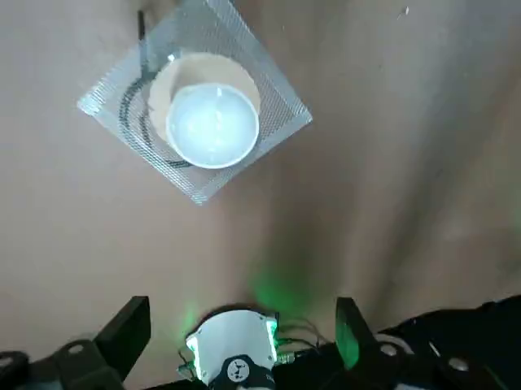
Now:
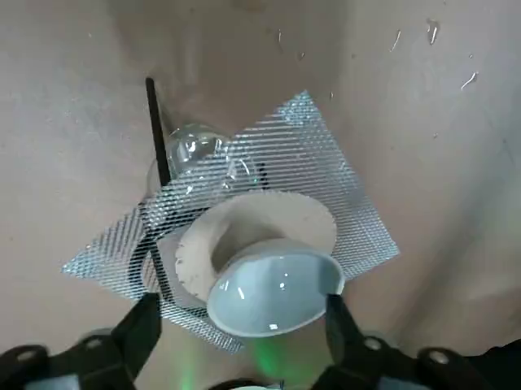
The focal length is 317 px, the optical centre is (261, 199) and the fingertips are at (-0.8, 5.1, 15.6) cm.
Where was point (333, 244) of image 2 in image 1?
[258, 105]
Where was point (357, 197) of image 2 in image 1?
[262, 55]
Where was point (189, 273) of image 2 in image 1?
[159, 120]
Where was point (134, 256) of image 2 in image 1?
[122, 102]
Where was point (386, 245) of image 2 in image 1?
[299, 110]
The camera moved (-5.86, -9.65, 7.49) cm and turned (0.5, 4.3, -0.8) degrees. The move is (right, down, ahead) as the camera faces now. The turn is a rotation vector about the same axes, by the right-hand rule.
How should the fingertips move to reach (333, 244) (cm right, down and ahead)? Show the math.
Match in image 1: (258, 105)
Lens distortion: small
Without the rotation = (258, 105) rotated by (-0.5, -4.3, 0.8) degrees = (235, 107)
Shift in y = 107 − 244 = -137 px
Pixels from centre = 107 − 199 = -92 px
Depth = (focal length × move down − pixels from centre × move ahead) / shift = (317 × (-9.65) − (-92) × 7.49) / (-137) = (-3059.05 − (-689.08)) / (-137) = -2369.97 / (-137) = 17.3 cm
Right of the camera = (x − centre x) × depth / focal length = (333 − 261) × 17.3 / 317 = 3.9 cm
Down from the camera = (y − centre y) × depth / focal length = (244 − 199) × 17.3 / 317 = 2.5 cm
From the fingertips = (right, down, depth) − fingertips = (3.9, 2.5, 17.3) − (-0.8, 5.1, 15.6) = (4.7, -2.6, 1.7) cm
If I closed now, would that point be between the fingertips? no
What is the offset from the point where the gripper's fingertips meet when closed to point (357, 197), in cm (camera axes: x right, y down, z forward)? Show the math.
Match in image 1: (262, 55)
Lens distortion: small
Without the rotation = (262, 55) rotated by (-0.5, -4.3, 0.8) degrees = (240, 58)
Shift in y = 58 − 197 = -139 px
Pixels from centre = 58 − 199 = -141 px
Depth = (focal length × move down − pixels from centre × move ahead) / shift = (317 × (-9.65) − (-141) × 7.49) / (-139) = (-3059.05 − (-1056.09)) / (-139) = -2002.96 / (-139) = 14.4 cm
Right of the camera = (x − centre x) × depth / focal length = (357 − 261) × 14.4 / 317 = 4.4 cm
Down from the camera = (y − centre y) × depth / focal length = (197 − 199) × 14.4 / 317 = -0.1 cm
From the fingertips = (right, down, depth) − fingertips = (4.4, -0.1, 14.4) − (-0.8, 5.1, 15.6) = (5.2, -5.2, -1.2) cm
If I closed now, would that point be between the fingertips? no
